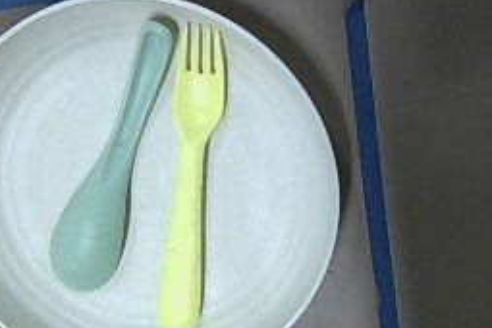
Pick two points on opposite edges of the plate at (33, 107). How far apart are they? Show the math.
Physical size ≈ 20.6 cm
Edge pixels: (0, 326), (271, 54)
Apparent size = √((271 - 0)² + (326 - 54)²) = 384 px
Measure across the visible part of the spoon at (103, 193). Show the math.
Physical size ≈ 14.9 cm
Edge pixels: (73, 286), (161, 22)
Apparent size = √((161 - 73)² + (286 - 22)²) = 278 px
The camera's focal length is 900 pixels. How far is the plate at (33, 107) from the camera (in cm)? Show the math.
Depth = focal length · physical size / apparent size = 900 · 20.6 / 384 = 48.3 cm
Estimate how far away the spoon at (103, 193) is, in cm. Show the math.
Depth = focal length · physical size / apparent size = 900 · 14.9 / 278 = 48.2 cm
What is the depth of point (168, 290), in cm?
47.4
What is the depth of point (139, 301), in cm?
49.7
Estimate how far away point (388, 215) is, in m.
0.48
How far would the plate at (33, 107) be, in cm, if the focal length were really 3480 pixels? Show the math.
Depth = focal length · physical size / apparent size = 3480 · 20.6 / 384 = 186.7 cm
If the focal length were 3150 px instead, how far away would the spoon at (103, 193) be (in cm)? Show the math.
Depth = focal length · physical size / apparent size = 3150 · 14.9 / 278 = 168.8 cm
